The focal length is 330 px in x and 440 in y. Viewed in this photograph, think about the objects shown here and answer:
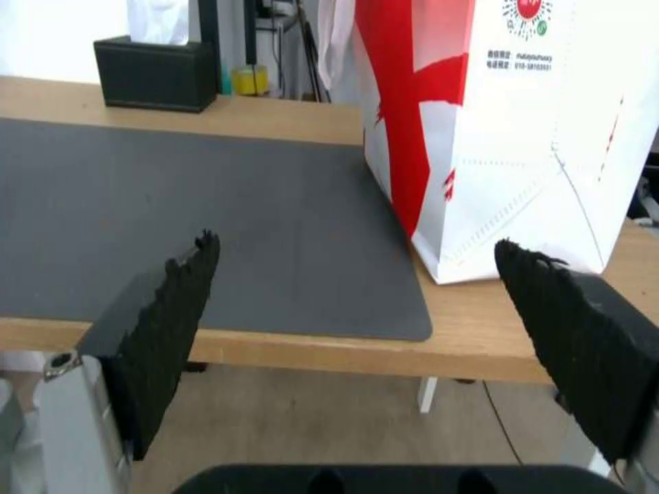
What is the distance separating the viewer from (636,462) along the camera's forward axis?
2.92 inches

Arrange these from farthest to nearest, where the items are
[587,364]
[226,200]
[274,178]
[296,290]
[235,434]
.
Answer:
[235,434], [274,178], [226,200], [296,290], [587,364]

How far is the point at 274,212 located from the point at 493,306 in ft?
0.847

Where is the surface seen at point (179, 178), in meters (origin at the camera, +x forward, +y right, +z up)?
(0.475, -0.214, 0.075)

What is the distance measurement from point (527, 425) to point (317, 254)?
1.344m

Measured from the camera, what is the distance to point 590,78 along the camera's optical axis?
27.5 centimetres

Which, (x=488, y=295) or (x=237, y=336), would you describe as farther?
(x=488, y=295)

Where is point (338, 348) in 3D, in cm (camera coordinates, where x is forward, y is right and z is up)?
(27.5, 0.7, -6.1)

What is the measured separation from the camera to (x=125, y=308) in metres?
0.081

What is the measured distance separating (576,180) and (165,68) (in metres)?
0.709

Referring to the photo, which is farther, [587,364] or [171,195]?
[171,195]

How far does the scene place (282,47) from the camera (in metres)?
1.927

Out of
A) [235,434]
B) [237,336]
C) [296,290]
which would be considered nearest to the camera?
[237,336]

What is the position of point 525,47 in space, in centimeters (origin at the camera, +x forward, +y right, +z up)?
(26.4, 15.6, 12.0)

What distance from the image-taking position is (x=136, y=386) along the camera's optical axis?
0.075m

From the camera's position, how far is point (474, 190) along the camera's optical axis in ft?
0.971

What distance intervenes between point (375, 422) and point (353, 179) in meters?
0.957

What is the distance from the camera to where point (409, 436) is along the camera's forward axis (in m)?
1.231

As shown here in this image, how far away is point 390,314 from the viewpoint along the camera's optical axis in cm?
30.2

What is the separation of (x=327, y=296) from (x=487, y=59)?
0.660 feet

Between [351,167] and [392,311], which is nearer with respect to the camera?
[392,311]

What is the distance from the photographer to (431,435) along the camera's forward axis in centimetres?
124.3

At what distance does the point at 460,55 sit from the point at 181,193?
35.4 cm
